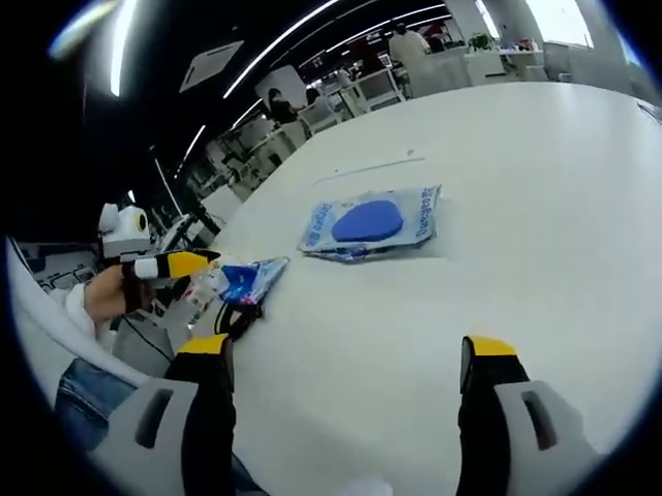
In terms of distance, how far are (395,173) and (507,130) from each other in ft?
0.88

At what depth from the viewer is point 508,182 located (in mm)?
232

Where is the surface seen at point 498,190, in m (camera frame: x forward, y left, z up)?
(0.234, -0.209, 0.068)

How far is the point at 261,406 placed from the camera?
18.8cm

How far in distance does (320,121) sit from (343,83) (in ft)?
2.95

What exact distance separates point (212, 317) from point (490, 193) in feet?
1.75

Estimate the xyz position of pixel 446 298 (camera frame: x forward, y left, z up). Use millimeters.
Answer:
(187, -99, -55)

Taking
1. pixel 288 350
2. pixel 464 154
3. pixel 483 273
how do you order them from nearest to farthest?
1. pixel 483 273
2. pixel 288 350
3. pixel 464 154

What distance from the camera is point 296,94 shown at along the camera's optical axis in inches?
140.32

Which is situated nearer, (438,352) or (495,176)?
(438,352)

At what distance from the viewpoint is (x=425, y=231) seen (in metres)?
0.23

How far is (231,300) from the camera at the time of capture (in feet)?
1.08

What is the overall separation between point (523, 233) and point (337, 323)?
23.3cm

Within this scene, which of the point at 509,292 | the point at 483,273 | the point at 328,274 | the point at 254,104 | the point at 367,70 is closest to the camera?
the point at 509,292

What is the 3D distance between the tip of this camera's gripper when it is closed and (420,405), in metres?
0.09

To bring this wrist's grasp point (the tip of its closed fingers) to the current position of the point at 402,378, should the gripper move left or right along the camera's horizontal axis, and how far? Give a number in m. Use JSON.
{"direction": "right", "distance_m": 0.040}

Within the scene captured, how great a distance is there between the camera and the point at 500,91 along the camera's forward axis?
46.5cm

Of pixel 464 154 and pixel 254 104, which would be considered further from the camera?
pixel 254 104

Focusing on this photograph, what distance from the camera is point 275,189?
728 millimetres

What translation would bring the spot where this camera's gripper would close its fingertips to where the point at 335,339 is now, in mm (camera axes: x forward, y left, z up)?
(89, 19, -50)

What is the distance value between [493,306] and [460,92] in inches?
32.80

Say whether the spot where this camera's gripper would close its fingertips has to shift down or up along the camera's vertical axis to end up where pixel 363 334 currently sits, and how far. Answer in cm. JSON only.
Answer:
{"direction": "down", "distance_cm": 3.9}

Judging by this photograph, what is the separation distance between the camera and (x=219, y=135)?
4378mm

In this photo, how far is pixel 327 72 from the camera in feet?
9.13

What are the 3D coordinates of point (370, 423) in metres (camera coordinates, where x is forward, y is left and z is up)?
(0.136, -0.024, -0.155)

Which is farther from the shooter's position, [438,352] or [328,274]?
[328,274]

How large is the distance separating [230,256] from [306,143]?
0.88 metres
